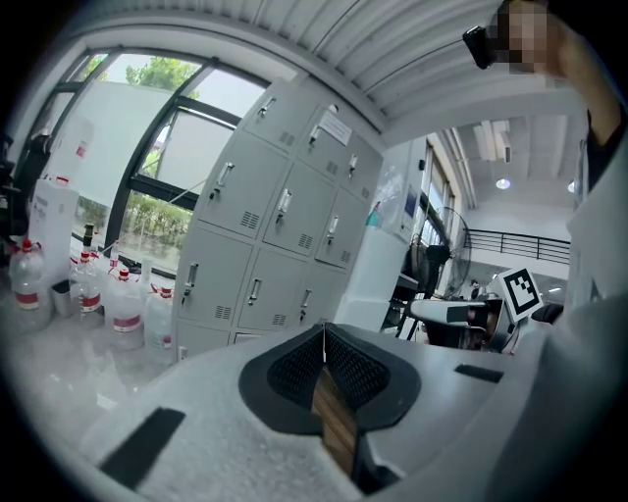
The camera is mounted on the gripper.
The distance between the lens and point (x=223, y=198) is 0.542 m.
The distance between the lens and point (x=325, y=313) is 0.903 m.
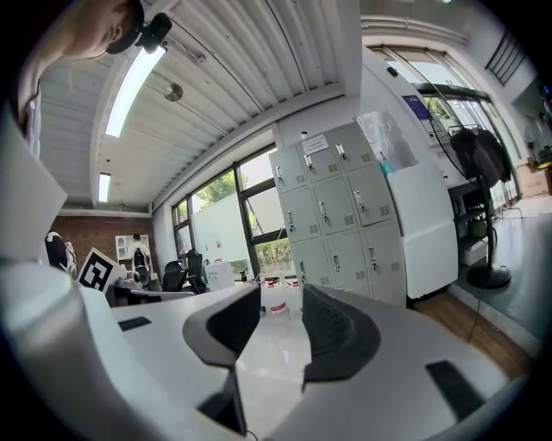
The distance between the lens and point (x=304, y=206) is 1.090 m.
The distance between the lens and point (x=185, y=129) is 1.490 m.
